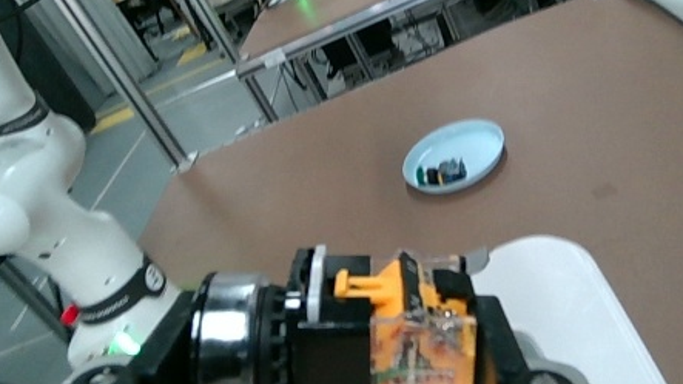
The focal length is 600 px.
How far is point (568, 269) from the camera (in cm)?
53.9
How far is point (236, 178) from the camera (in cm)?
135.9
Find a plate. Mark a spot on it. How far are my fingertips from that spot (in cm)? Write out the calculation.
Where the fingertips would meet: at (345, 321), depth ≈ 16.4 cm
Plate: at (475, 141), depth ≈ 105.6 cm
Forward = object depth - fingertip depth = 105.6 - 16.4 = 89.2 cm
Right of the fingertips ≈ 17.2 cm
Down from the fingertips ≈ 0.5 cm
Total distance = √(forward² + right² + down²) = √(89.2² + 17.2² + 0.5²) = 90.8 cm
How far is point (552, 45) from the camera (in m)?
1.275
